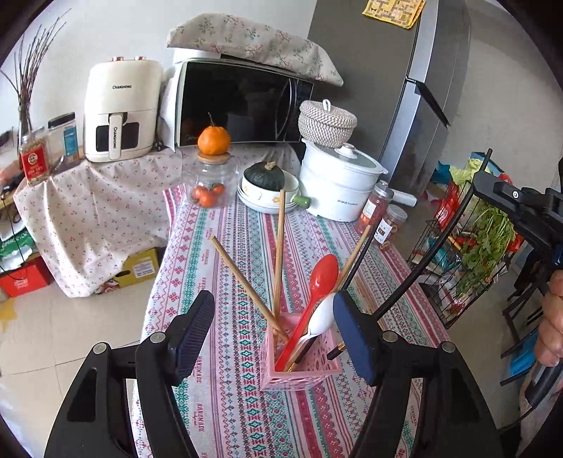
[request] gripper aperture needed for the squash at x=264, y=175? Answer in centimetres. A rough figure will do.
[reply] ~10 centimetres.
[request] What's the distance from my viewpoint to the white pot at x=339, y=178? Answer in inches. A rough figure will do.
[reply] ~20 inches.
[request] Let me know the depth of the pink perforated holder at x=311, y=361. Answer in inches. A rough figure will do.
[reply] ~10 inches.
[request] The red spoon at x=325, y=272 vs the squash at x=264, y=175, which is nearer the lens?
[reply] The red spoon.
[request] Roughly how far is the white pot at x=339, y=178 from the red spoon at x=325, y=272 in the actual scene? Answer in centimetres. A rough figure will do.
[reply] ~38 centimetres.
